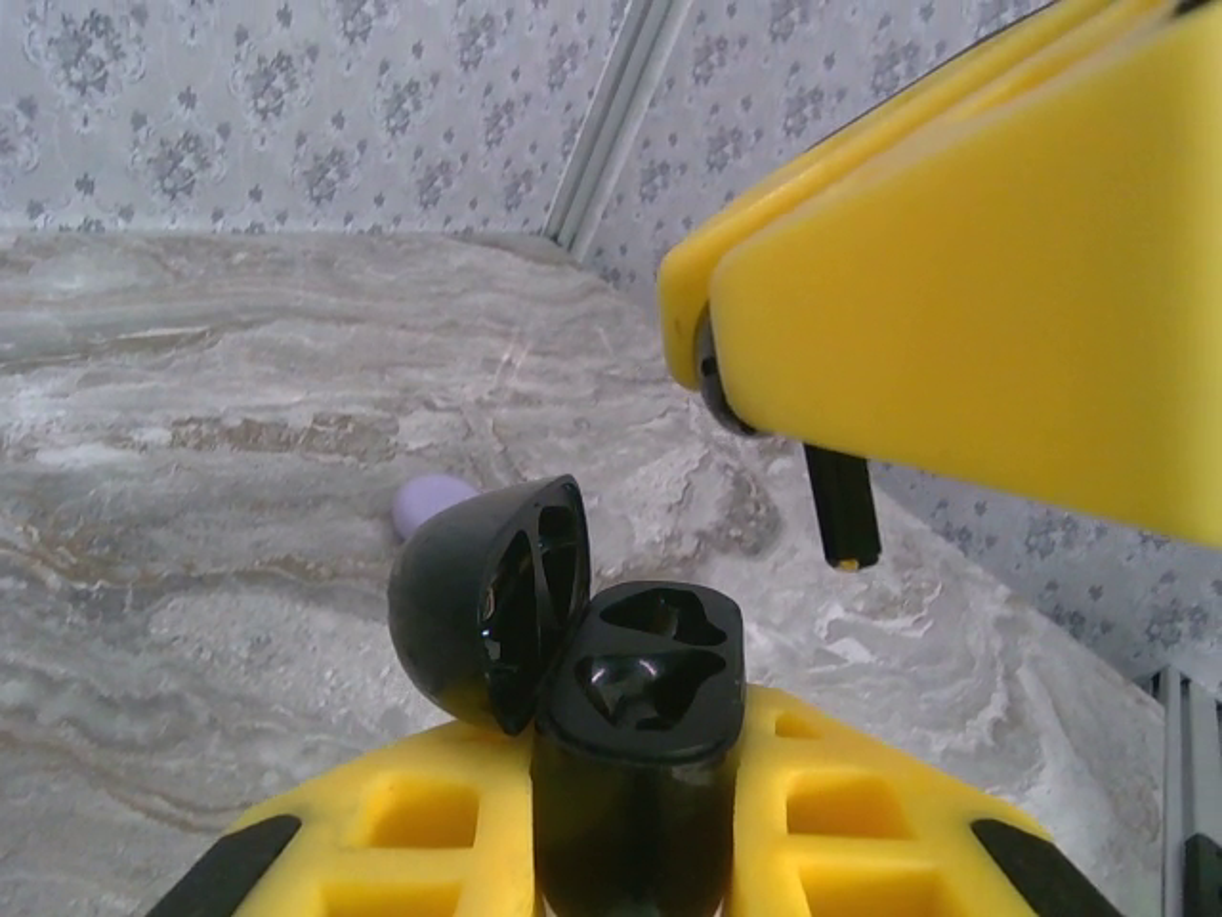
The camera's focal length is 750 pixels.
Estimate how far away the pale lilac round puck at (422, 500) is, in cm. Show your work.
Actual size: about 4.1 cm
Edge pixels: (394, 519), (458, 478)
Size in the image = sqrt((458 - 394)^2 + (519 - 478)^2) = 76 px
Depth = focal length * actual size / size in the image = 750 * 4.1 / 76 = 40.5 cm
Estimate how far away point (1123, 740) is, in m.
0.509
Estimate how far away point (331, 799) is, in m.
0.063
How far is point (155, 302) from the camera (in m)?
0.444
